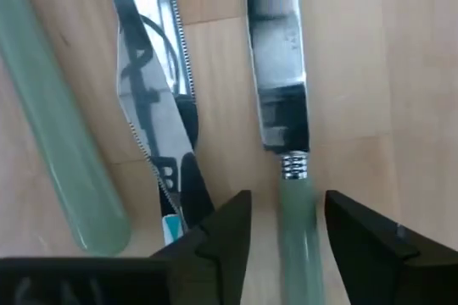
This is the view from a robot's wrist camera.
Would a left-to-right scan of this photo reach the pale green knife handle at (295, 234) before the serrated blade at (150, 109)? no
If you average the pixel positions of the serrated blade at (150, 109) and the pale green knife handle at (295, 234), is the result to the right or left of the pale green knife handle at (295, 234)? left
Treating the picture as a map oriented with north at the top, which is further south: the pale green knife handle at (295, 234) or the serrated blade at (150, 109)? the pale green knife handle
